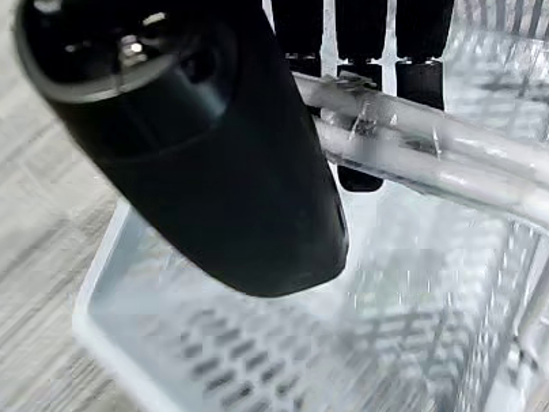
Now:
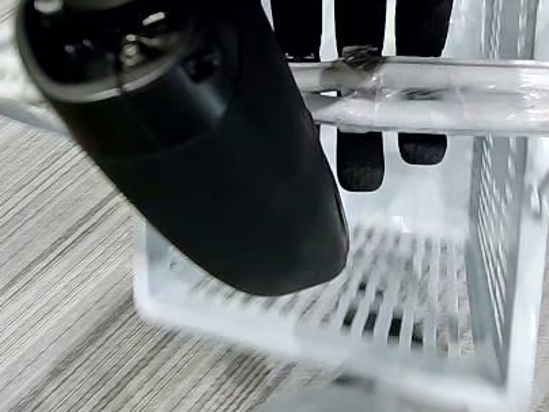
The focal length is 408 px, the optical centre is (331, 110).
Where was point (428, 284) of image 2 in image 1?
hidden
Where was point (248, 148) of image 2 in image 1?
on the gripper
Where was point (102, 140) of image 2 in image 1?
on the gripper
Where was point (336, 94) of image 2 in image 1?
moved
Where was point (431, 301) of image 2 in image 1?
hidden
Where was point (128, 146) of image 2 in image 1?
on the gripper
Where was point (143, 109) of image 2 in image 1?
on the gripper
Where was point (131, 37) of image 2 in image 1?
on the gripper
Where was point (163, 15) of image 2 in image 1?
on the gripper
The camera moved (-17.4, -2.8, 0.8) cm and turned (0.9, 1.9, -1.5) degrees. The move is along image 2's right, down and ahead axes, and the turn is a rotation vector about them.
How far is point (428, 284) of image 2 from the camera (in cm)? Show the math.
Same point in image 1: hidden, so can't triangulate
Estimated depth ≈ 33.4 cm
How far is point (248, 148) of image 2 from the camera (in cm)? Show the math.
Same point in image 1: it moves with the camera, so can't triangulate
Estimated depth ≈ 6.6 cm
